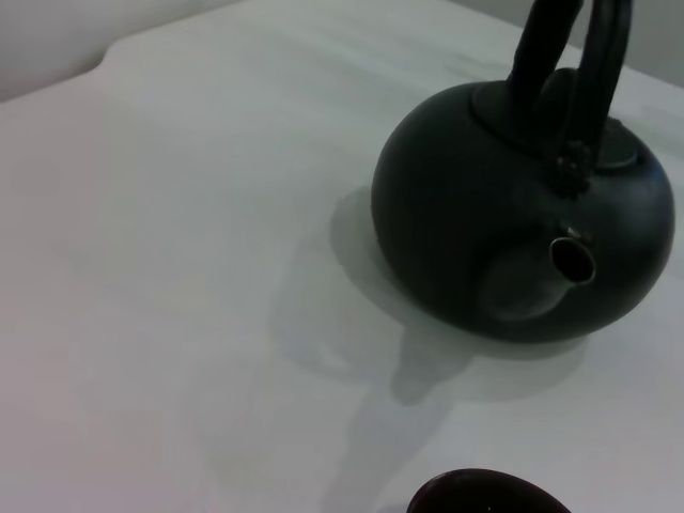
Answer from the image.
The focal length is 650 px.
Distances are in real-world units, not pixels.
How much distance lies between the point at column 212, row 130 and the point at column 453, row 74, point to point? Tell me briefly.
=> 23.9 cm
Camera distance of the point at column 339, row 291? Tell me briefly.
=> Somewhere near 29.4 cm.
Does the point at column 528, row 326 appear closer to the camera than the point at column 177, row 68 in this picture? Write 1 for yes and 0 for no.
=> 1
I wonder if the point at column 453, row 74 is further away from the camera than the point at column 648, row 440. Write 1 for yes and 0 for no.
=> 1
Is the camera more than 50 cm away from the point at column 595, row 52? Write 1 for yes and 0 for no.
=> 0
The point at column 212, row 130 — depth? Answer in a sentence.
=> It's roughly 38.2 cm from the lens.
